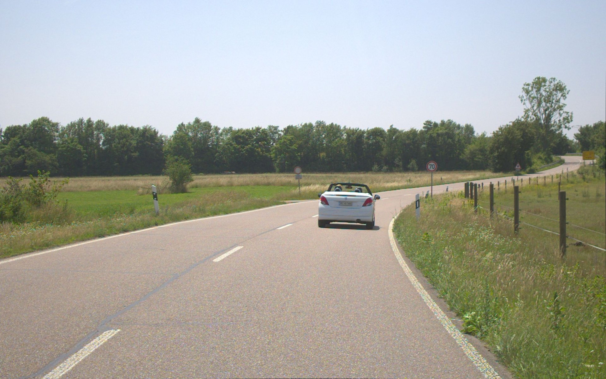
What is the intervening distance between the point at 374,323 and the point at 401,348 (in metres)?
1.56

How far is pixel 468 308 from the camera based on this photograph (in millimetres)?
11531

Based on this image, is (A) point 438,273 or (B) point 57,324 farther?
(A) point 438,273

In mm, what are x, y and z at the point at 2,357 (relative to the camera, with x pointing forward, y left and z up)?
(8720, 2408, -1375)

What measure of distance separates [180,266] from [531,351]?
970cm

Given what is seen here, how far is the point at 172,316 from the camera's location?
11356mm

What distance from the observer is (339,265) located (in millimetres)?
18043

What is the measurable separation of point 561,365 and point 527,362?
58cm

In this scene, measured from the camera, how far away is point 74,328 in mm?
10365

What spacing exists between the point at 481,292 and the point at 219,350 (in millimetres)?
3596

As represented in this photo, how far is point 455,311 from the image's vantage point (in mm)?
12090

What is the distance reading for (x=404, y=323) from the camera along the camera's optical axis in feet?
36.5

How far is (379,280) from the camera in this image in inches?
616

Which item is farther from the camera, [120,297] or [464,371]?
[120,297]

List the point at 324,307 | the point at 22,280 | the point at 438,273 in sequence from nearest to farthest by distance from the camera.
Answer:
the point at 324,307 < the point at 22,280 < the point at 438,273

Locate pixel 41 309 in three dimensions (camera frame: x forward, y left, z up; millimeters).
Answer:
(11716, 2813, -1334)

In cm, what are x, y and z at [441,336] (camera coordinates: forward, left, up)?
(1024, -133, -142)

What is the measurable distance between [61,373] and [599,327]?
512cm

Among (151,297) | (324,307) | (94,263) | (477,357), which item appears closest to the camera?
(477,357)

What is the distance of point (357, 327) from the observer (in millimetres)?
10750

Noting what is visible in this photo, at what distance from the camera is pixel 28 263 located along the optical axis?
17.3 meters

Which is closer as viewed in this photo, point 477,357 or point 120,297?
point 477,357

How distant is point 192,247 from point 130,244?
152 cm
